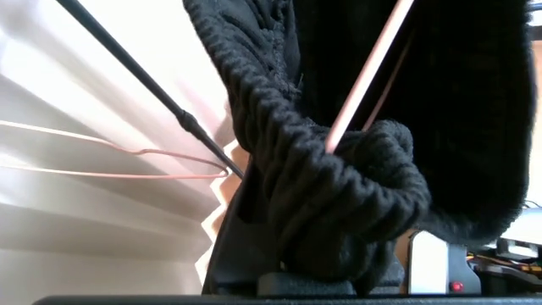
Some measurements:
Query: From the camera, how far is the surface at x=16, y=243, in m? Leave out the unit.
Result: 0.565
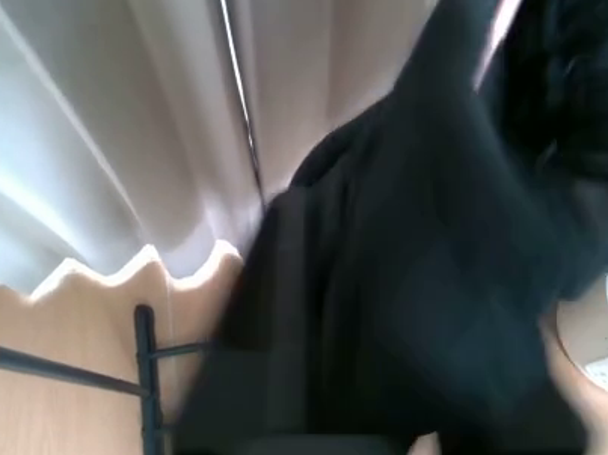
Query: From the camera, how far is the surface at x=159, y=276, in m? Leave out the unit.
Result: 1.246
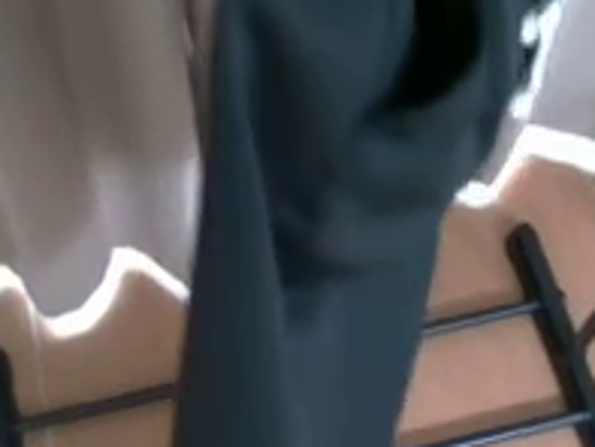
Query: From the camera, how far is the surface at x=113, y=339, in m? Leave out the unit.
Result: 1.364
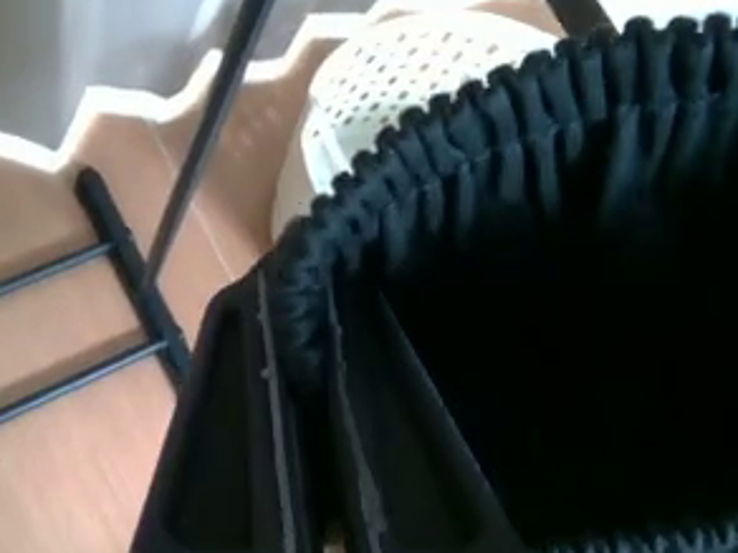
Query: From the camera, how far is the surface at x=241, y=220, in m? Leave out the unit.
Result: 1.299
